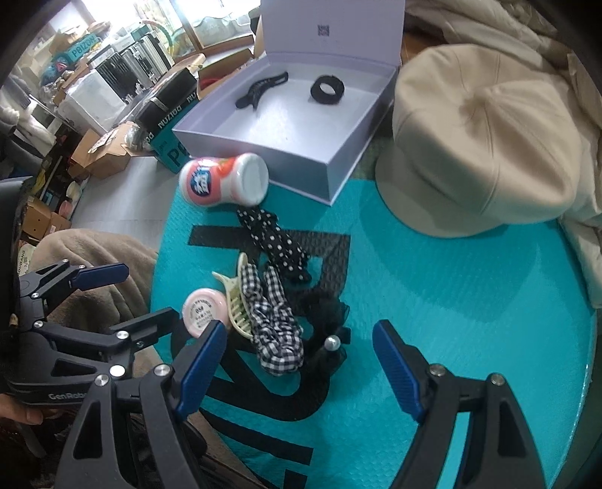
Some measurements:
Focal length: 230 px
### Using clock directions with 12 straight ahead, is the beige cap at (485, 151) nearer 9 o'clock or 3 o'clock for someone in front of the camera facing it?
9 o'clock.

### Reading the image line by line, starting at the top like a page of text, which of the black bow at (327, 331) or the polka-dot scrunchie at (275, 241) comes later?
The black bow.

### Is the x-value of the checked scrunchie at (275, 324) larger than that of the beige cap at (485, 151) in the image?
No.

